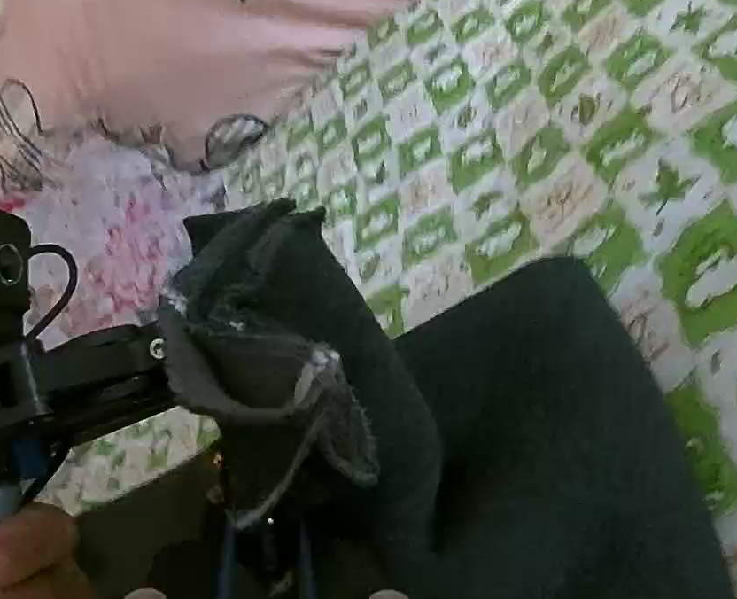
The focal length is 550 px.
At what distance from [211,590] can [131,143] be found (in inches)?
26.71

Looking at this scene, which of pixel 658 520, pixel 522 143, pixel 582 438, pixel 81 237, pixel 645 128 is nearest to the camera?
pixel 658 520

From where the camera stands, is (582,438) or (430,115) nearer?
(582,438)

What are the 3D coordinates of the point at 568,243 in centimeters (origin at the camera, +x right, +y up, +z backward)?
(8.6, 2.5, -22.3)

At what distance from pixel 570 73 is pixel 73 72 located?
573mm

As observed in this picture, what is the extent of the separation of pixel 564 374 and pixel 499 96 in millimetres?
250

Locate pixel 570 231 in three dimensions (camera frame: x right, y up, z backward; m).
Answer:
(0.089, 0.030, -0.225)

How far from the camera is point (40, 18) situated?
0.54 m

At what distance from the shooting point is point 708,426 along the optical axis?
131mm

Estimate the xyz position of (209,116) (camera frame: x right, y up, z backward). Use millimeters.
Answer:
(-183, 225, -612)

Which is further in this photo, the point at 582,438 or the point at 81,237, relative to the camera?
the point at 81,237

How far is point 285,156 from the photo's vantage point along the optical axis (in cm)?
52.8

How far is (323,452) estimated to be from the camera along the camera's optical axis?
0.360 feet

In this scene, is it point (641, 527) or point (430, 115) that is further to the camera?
point (430, 115)

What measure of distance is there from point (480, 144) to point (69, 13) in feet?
1.72

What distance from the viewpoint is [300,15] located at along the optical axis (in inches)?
20.38

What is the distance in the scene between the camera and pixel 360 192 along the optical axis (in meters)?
0.41

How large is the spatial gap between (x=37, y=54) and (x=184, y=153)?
0.815ft

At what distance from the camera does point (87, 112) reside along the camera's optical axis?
0.60 metres

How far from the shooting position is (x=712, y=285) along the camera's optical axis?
15.3cm

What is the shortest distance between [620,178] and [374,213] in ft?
0.65

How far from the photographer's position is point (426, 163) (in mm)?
368

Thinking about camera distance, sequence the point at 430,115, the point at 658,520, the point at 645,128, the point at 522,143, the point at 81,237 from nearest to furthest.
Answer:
the point at 658,520 → the point at 645,128 → the point at 522,143 → the point at 430,115 → the point at 81,237
